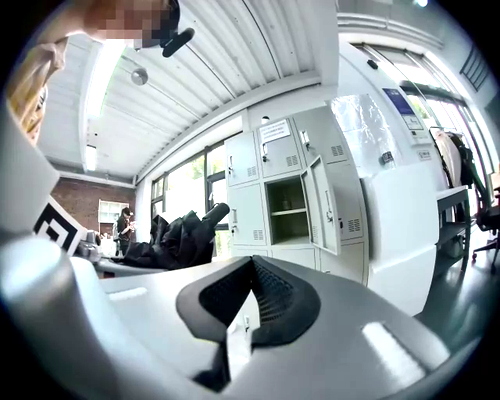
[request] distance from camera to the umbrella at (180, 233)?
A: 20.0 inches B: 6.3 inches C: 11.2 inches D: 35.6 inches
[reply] B
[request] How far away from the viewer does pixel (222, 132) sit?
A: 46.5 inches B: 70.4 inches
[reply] B
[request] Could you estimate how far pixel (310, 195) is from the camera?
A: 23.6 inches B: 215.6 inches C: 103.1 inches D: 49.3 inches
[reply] A
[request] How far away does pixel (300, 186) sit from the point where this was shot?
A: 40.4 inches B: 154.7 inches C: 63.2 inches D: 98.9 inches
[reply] A
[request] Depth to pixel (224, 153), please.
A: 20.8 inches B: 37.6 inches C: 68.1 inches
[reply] B
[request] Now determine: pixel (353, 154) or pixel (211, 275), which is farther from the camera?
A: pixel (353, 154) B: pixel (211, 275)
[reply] A
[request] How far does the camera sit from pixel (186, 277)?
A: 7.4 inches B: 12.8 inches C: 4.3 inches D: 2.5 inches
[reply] D
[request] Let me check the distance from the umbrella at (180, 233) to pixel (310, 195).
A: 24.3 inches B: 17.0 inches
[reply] A
